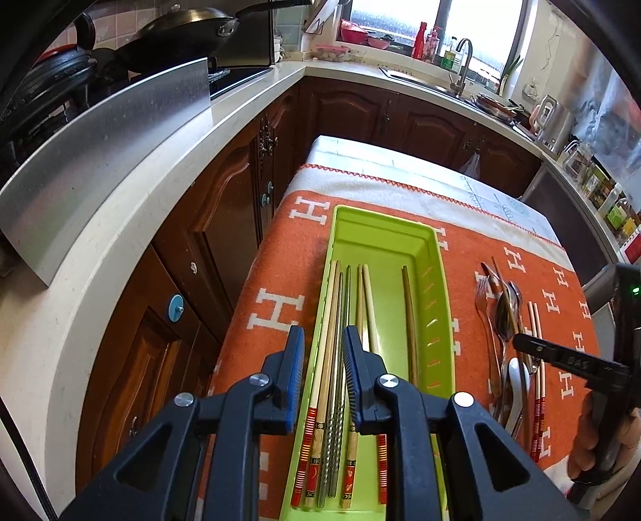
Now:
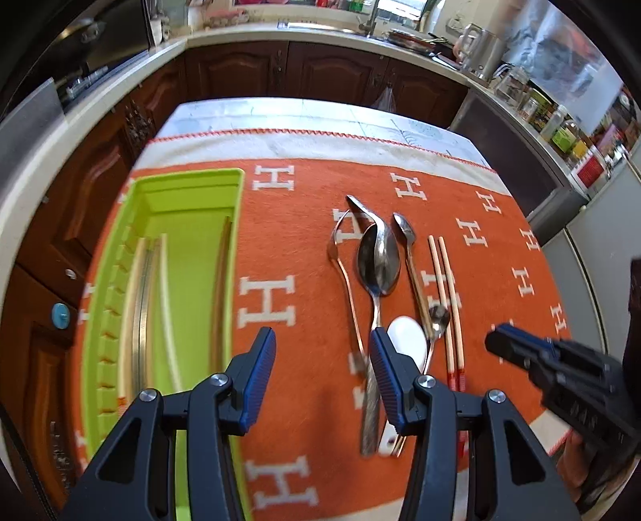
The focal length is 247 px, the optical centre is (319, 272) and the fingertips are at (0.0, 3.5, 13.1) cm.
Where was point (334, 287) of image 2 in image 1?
[480, 331]
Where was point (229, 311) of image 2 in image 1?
[437, 342]
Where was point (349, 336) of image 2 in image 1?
[489, 367]
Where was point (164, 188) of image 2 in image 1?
[361, 222]
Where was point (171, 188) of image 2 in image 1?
[367, 224]
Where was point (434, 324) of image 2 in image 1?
[532, 365]
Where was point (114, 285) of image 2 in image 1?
[325, 300]
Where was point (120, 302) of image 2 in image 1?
[323, 317]
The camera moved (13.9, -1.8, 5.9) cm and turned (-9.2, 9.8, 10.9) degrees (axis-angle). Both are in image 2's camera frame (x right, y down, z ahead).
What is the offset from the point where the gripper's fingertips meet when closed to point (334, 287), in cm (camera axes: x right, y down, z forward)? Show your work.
In image 1: (480, 331)
Lens distortion: too large to triangulate
Estimated depth ≈ 21.6 cm
Right of the camera = (x - centre x) · depth / focal length = (334 - 319) · 21.6 / 247 = 1.3 cm
Down from the camera = (y - centre y) · depth / focal length = (287 - 272) · 21.6 / 247 = 1.3 cm
Offset = (right, down, depth) - fingertips = (1.3, 1.3, 21.6) - (0.0, 3.5, 13.1) = (1.3, -2.2, 8.5) cm
Between the fingers? no
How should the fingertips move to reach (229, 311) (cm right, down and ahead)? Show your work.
In image 1: (437, 342)
Lens distortion: too large to triangulate
Estimated depth ≈ 14.3 cm
Right of the camera ≈ -5.5 cm
Down from the camera ≈ 2.4 cm
Offset = (right, down, depth) - fingertips = (-5.5, 2.4, 14.3) - (0.0, 3.5, 13.1) = (-5.5, -1.1, 1.2) cm
Between the fingers? no
